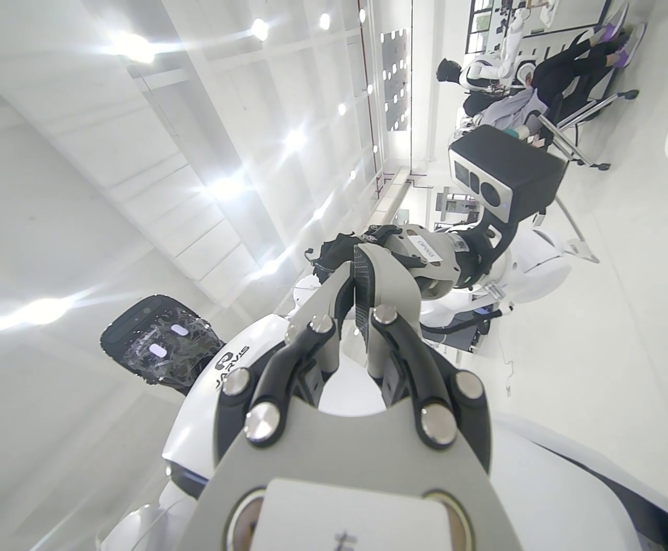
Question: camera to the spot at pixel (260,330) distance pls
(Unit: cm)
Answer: 44 cm

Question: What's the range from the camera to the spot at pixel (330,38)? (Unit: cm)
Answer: 404 cm

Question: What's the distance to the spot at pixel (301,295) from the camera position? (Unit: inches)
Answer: 22 in

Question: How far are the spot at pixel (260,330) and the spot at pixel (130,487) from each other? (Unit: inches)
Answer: 177 in

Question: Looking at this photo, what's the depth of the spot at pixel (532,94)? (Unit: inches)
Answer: 76 in

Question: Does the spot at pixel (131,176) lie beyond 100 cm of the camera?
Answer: Yes

